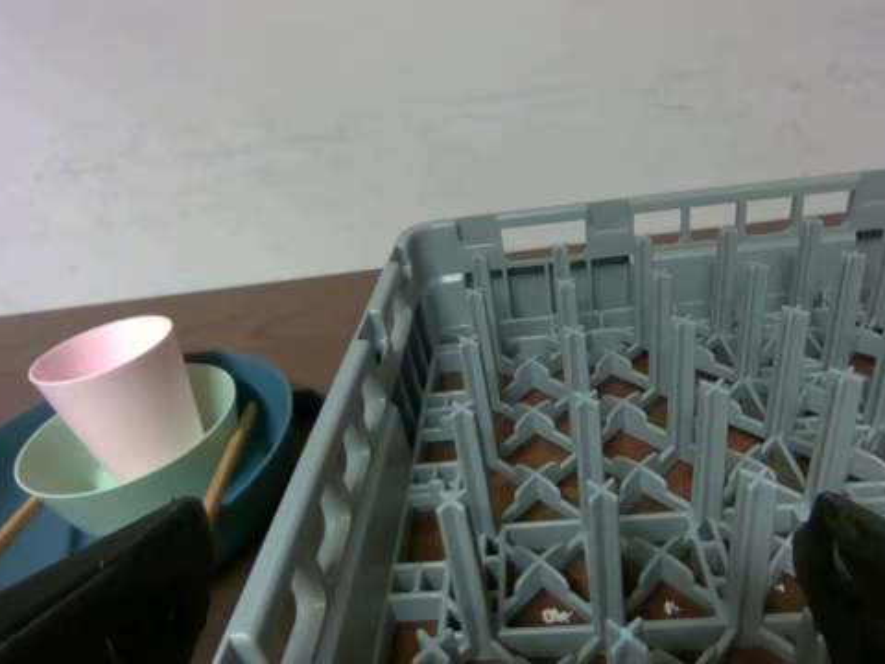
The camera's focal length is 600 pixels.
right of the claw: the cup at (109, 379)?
no

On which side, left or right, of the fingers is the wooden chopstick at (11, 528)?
left

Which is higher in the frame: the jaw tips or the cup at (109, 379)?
the cup at (109, 379)

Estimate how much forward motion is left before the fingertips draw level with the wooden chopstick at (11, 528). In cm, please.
15.7cm

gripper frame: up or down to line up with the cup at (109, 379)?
down

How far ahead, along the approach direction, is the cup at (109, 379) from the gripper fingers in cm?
20.0cm

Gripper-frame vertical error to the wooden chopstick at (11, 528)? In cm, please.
down 14.5cm

